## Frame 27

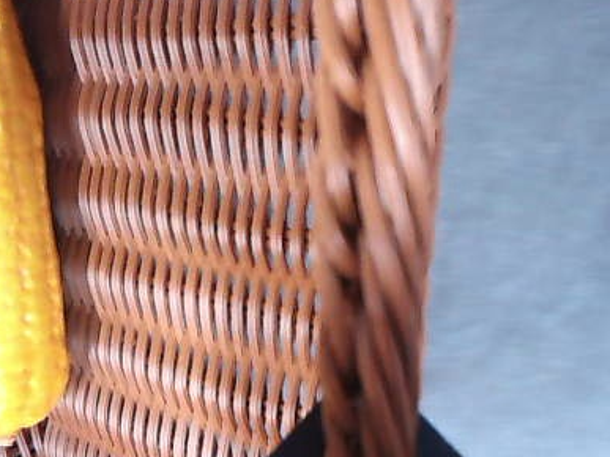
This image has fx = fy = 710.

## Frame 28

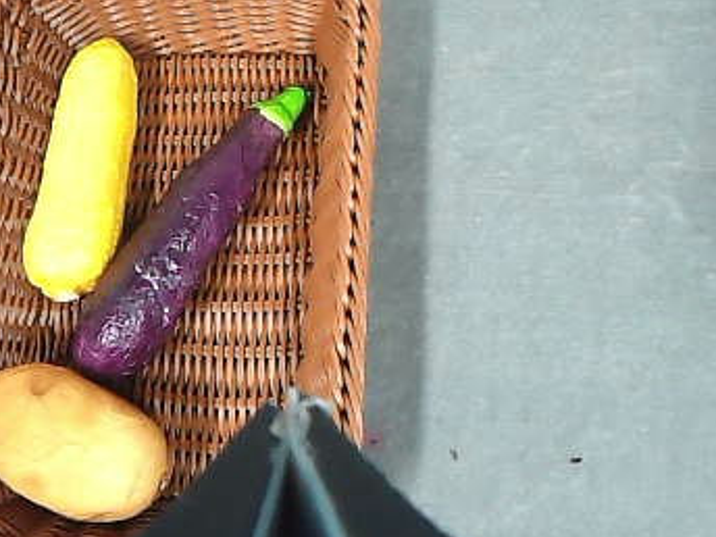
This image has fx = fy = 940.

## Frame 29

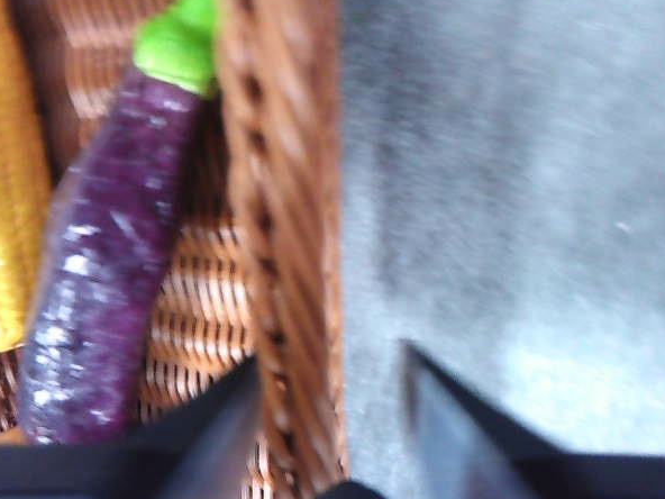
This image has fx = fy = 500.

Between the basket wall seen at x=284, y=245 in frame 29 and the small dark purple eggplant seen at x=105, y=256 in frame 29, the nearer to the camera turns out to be the basket wall.
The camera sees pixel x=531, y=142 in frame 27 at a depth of 26.3 centimeters.
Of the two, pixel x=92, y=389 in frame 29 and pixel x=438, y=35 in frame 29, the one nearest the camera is pixel x=438, y=35 in frame 29.
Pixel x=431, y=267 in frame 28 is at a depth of 45.4 centimeters.
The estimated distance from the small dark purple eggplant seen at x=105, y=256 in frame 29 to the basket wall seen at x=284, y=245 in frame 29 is 5.8 centimeters.
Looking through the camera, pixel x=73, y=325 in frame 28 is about 45.2 centimeters away.
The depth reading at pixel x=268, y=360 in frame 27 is 17.8 centimeters.
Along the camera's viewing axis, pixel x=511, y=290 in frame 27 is 27.0 centimeters out.
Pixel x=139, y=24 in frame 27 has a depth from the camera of 19.3 centimeters.
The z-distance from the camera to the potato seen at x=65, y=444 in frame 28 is 38.1 centimeters.
